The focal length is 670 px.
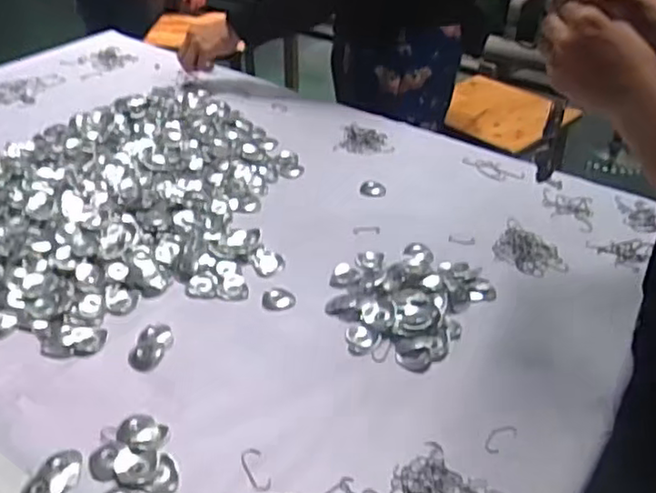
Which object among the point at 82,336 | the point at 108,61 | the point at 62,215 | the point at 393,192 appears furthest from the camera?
the point at 108,61

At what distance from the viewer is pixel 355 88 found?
4.196 ft

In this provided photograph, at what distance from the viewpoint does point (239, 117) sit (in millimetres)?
1103

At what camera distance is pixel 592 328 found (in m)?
0.70

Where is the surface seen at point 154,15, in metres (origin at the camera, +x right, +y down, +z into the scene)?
(-0.527, -0.704, 2.029)

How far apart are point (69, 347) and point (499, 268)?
1.600 ft

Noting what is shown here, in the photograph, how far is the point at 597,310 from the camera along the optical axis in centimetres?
72.8

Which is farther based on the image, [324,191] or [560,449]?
[324,191]

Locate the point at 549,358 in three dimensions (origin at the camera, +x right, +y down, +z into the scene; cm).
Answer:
(22.2, 11.3, 67.0)

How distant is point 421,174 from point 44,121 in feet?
1.98

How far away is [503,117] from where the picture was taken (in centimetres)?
147.9

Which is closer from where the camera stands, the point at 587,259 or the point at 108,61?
the point at 587,259

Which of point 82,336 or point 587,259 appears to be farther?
point 587,259

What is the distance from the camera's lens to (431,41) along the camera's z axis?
1.19m

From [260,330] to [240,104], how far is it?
0.55m

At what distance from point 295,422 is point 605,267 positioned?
16.85 inches

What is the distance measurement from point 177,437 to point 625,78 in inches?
18.69

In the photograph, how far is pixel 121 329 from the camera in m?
0.70

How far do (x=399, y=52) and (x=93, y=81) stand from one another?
563mm

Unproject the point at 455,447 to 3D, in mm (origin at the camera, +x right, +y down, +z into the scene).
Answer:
(113, 177, 590)

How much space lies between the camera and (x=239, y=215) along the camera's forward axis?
2.866 ft

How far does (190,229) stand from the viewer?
0.82 m

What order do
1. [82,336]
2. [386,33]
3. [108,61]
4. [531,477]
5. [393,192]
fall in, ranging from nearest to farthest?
[531,477], [82,336], [393,192], [386,33], [108,61]
